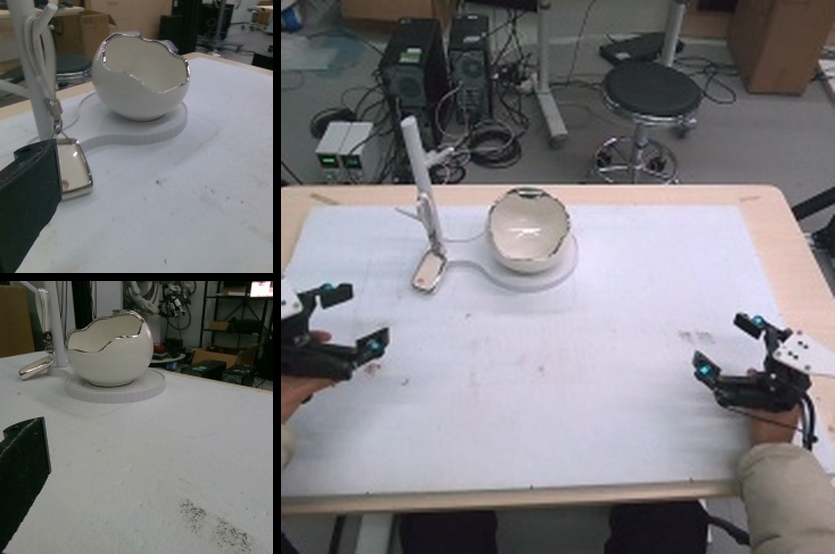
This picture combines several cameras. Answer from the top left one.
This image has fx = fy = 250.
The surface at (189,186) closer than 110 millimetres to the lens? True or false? False
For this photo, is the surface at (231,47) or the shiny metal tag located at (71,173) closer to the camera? shiny metal tag located at (71,173)
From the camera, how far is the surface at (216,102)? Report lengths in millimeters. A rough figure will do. 447
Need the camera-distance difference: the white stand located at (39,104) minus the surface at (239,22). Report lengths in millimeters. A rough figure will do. -3521
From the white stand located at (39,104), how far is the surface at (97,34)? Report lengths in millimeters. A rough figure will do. 2109
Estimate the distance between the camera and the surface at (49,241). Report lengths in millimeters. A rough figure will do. 199
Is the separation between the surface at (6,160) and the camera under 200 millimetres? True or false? False
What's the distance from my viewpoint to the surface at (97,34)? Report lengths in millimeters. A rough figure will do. 2165
